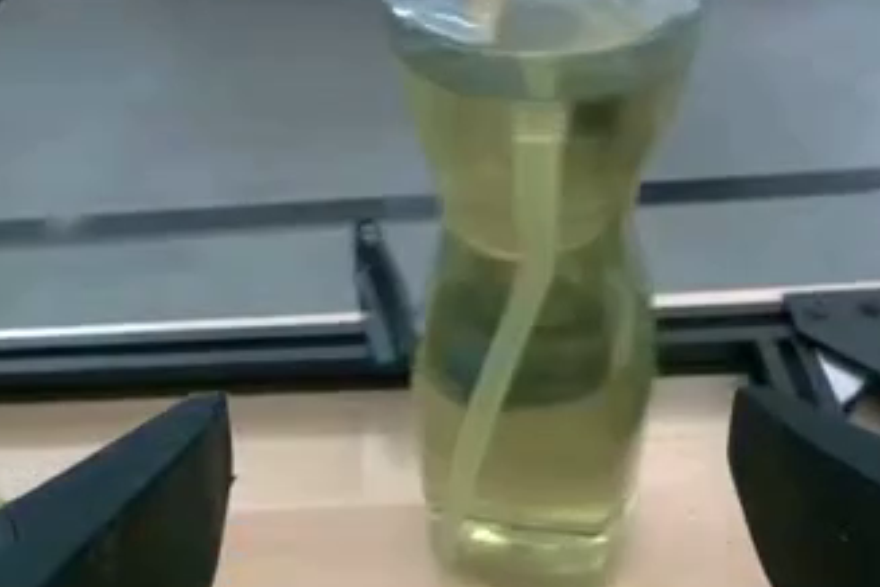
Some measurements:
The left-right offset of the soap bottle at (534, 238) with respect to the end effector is 1.4 cm right.
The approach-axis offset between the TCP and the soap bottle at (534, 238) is 9.0 cm.
